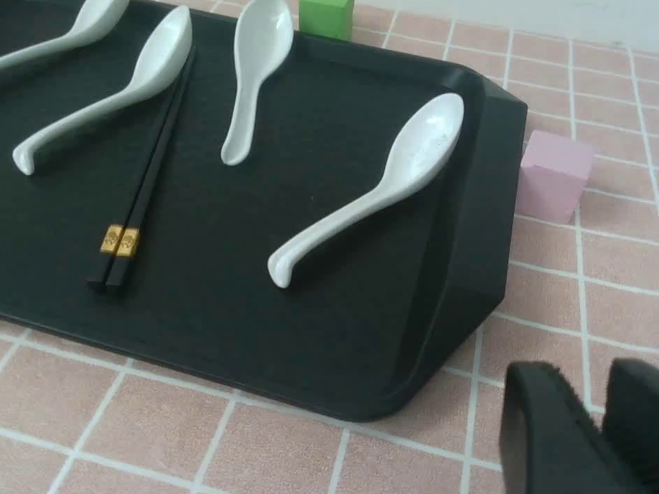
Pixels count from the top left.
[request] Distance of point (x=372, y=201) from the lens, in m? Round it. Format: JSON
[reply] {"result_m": 0.33}
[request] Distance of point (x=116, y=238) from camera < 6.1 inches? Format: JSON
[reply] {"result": false}
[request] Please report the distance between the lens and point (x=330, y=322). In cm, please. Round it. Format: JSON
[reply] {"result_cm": 30}
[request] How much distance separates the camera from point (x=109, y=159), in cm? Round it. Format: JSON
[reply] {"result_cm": 37}
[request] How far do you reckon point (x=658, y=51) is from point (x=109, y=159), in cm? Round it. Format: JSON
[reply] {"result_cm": 43}
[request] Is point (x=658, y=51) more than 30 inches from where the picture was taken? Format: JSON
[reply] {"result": false}
